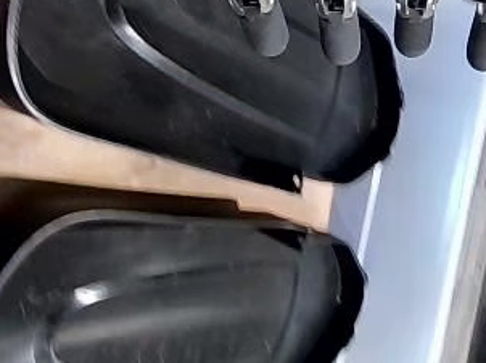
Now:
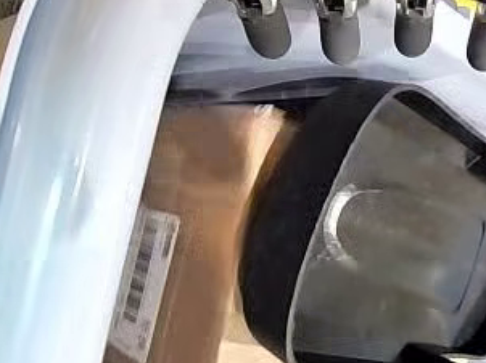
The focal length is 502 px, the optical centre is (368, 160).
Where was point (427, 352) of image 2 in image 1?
[270, 166]
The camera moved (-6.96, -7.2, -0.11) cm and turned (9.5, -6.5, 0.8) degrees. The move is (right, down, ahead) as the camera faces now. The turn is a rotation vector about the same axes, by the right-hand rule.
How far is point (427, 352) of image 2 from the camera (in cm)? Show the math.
In image 1: (270, 166)
Lens distortion: small
Without the rotation = (270, 166) rotated by (-9.5, 6.5, -0.8) degrees = (328, 251)
Parallax in y = 251 - 352 = -101 px
Pixels from centre = 251 - 160 = 91 px
Depth = (focal length * move down - pixels from centre * move ahead) / parallax = (502 * (-7.2) - 91 * (-0.11)) / (-101) = (-3614.4 - (-10.01)) / (-101) = -3604.39 / (-101) = 35.7 cm
